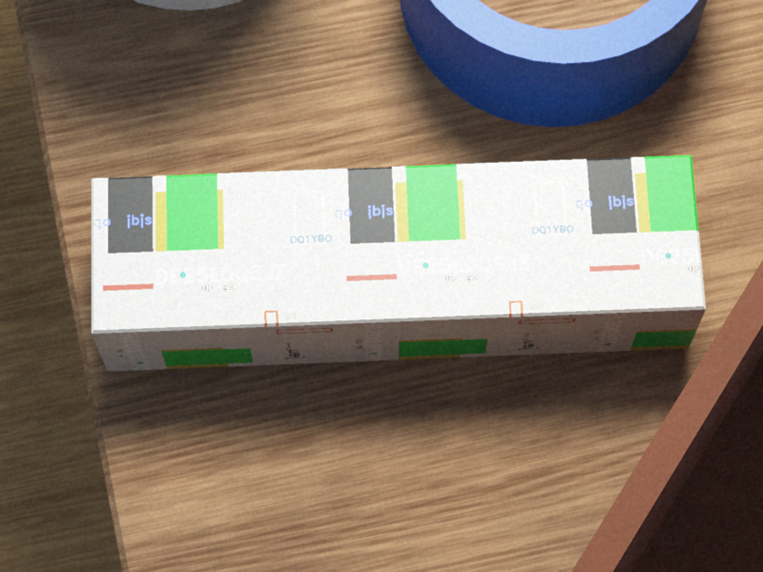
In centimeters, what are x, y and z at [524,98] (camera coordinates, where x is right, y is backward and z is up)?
(4.3, -67.0, 5.7)

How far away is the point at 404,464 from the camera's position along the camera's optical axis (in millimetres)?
654

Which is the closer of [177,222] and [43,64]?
[177,222]

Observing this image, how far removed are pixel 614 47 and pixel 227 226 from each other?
0.407 feet

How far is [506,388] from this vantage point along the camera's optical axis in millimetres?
661

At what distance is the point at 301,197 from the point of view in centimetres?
63.9

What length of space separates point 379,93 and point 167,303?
109 millimetres

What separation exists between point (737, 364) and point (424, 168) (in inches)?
8.70

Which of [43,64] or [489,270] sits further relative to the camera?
[43,64]

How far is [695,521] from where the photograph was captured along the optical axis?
64.5 centimetres

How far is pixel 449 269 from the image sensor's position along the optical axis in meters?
0.631

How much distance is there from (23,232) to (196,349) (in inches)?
33.98

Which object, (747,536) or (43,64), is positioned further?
(43,64)

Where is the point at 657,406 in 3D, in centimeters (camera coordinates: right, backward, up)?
(8.2, -65.9, -3.6)

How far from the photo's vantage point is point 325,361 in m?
0.662

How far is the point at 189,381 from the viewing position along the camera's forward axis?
0.662 metres

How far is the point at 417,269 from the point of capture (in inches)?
24.86

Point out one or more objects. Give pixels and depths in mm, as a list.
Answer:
- box (395, 263): 632 mm
